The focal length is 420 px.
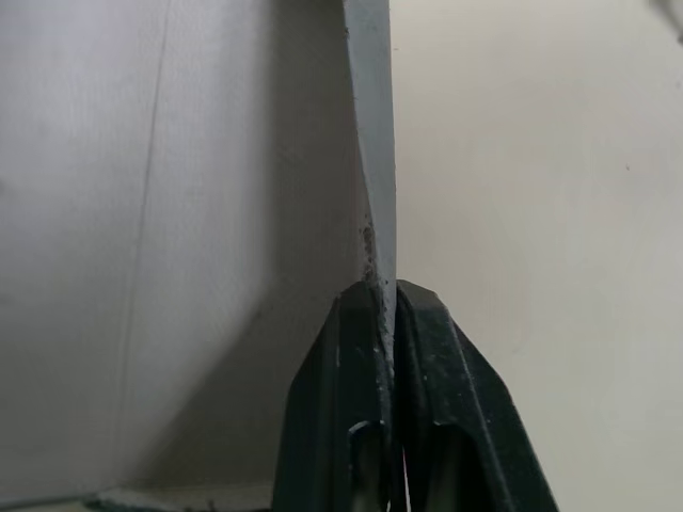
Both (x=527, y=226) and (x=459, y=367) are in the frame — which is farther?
(x=527, y=226)

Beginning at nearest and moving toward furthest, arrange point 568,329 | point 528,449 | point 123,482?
point 528,449 → point 123,482 → point 568,329

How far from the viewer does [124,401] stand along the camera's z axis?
88 mm

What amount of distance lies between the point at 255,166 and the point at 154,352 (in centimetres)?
5.4

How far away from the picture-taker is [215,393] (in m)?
0.090

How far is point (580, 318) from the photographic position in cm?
11.3

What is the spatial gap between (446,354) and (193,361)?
5.7 cm

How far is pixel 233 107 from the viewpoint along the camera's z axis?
0.118 metres

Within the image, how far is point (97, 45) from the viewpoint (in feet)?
0.388

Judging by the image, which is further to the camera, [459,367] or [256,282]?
[256,282]

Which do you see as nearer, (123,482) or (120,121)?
(123,482)

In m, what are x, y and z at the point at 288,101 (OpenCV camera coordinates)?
(-0.016, -0.045, 0.120)

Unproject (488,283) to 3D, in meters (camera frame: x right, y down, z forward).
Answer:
(0.039, 0.007, 0.113)

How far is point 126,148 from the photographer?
111mm

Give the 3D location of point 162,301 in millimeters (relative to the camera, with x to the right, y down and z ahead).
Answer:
(-42, 10, 98)

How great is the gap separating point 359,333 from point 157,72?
10.0 centimetres

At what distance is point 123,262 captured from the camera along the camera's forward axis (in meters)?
0.100

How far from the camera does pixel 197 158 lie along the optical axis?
4.42 inches

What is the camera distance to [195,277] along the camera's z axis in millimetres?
101

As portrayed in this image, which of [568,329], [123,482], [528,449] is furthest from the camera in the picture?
[568,329]

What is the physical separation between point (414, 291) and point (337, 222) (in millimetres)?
38

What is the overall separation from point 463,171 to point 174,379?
9.3 centimetres

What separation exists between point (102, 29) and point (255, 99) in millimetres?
49
